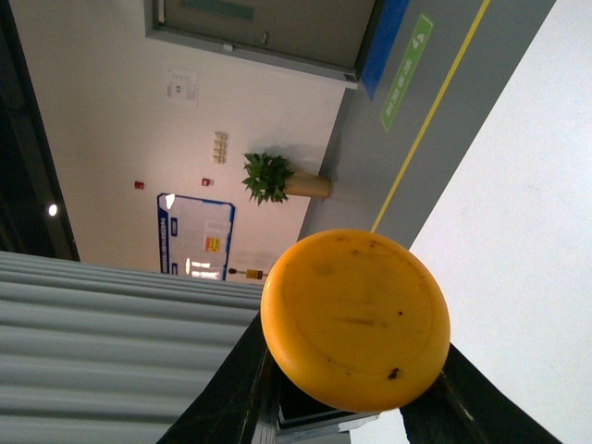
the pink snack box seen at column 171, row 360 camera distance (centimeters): Can't see any pink snack box.
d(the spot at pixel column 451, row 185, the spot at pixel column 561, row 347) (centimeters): 25.1
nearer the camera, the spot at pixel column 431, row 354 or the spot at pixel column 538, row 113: spot at pixel column 431, row 354
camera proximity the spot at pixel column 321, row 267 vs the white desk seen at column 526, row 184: spot at pixel column 321, row 267
